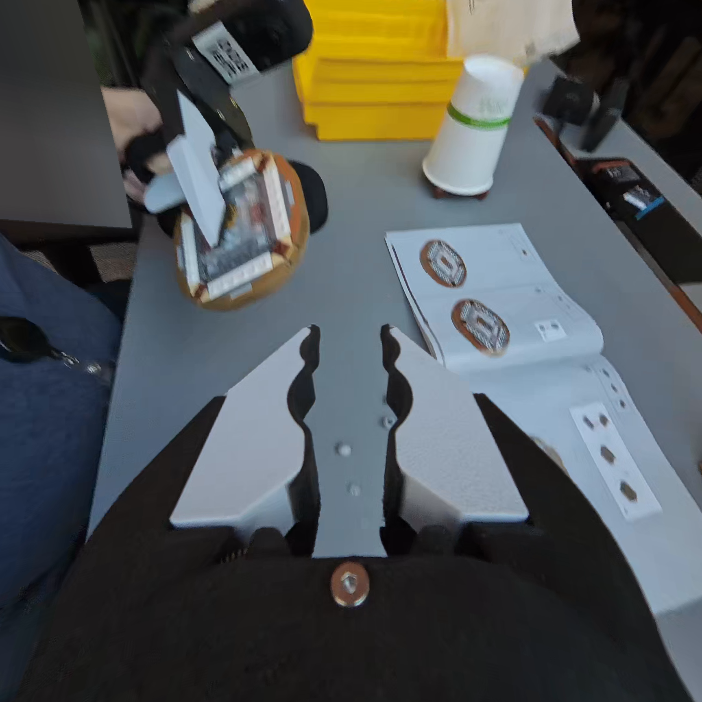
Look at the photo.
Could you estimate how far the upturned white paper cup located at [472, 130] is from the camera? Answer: about 35.7 cm
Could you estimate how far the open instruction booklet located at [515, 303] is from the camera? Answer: about 33.8 cm
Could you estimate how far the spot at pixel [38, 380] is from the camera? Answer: about 22.5 cm
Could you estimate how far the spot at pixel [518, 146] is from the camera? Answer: about 50.7 cm
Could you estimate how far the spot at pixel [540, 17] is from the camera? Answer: about 38.0 cm
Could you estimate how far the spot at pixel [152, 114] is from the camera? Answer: about 24.4 cm
